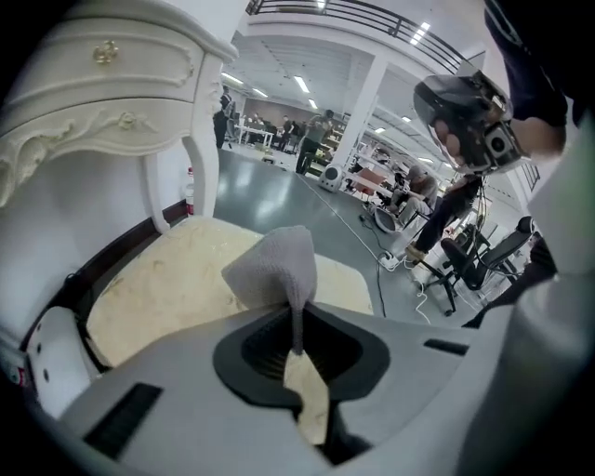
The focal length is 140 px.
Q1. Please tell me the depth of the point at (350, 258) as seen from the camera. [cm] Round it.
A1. 96 cm

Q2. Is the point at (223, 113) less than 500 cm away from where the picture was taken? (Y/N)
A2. Y

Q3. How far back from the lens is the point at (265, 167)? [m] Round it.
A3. 2.03 m

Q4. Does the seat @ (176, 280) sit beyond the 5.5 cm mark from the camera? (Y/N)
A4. Y

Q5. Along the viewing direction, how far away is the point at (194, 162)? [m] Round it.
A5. 0.30 m

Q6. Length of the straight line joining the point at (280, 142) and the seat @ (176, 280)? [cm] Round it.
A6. 557 cm

